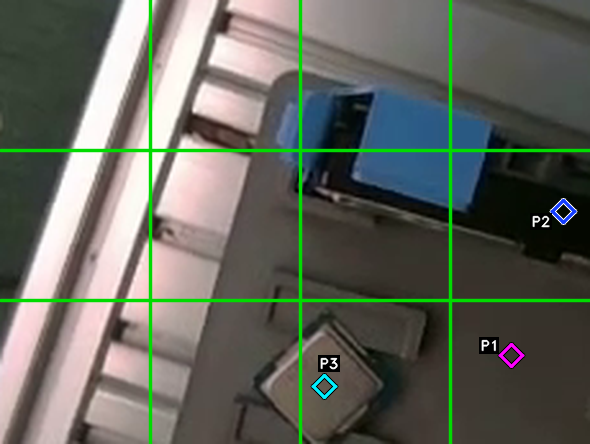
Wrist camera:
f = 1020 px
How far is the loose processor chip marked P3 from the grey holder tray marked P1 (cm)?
6.9 cm
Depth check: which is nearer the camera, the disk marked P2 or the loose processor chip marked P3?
the disk
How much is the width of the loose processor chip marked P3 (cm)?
3.7 cm
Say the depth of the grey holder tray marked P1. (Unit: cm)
36.6 cm
